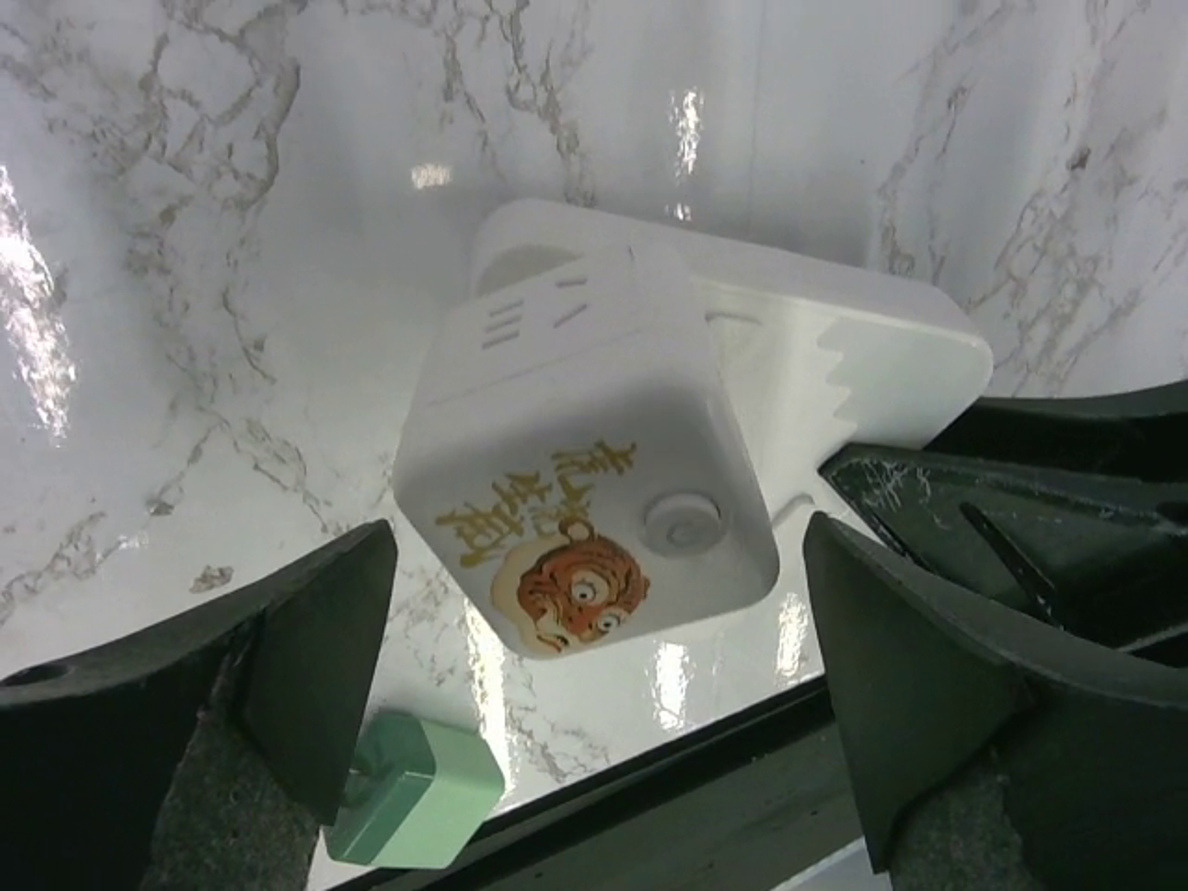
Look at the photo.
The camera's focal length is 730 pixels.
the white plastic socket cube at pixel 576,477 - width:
5.0 centimetres.
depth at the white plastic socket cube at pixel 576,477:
10.6 centimetres.
